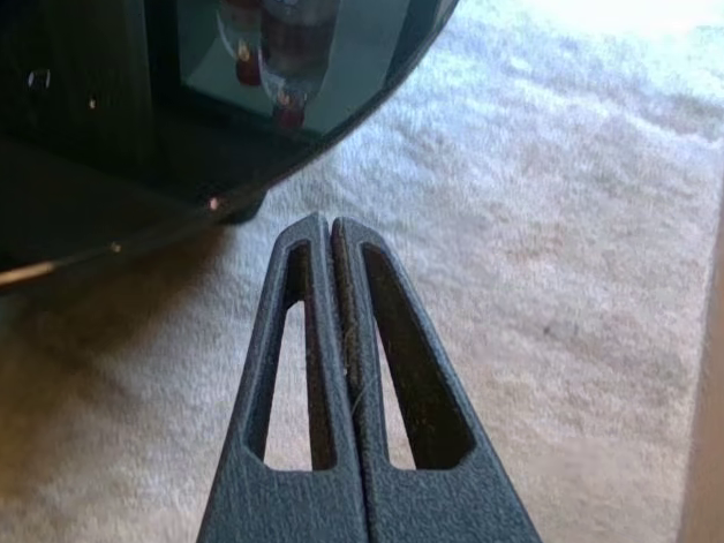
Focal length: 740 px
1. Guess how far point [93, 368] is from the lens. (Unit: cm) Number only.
79.1
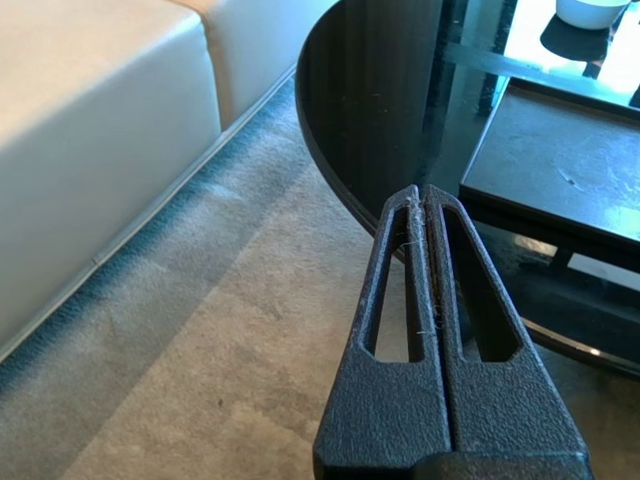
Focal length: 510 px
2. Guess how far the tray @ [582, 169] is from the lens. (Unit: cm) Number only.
54.1
